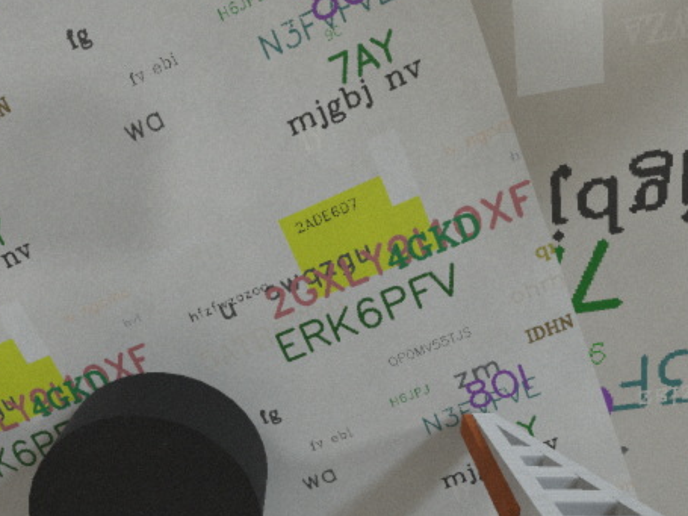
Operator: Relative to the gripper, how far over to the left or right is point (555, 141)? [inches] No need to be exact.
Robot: Estimate: 3 inches right.
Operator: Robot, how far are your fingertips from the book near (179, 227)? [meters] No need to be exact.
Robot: Distance is 0.04 meters.
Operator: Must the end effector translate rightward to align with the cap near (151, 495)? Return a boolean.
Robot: false
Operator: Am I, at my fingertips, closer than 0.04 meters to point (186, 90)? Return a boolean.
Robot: false
